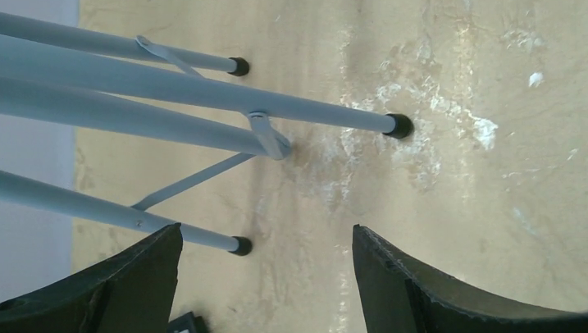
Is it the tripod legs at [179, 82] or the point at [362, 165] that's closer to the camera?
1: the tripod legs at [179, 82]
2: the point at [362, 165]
1
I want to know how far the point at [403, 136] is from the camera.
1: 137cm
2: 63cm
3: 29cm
3
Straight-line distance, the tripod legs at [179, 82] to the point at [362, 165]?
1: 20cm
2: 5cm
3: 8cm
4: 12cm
1
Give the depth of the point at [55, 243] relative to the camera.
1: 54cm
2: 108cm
1
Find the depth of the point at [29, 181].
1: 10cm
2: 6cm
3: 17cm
3
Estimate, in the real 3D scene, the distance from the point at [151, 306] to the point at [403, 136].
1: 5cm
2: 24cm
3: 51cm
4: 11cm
2
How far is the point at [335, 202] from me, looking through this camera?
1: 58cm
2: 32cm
2
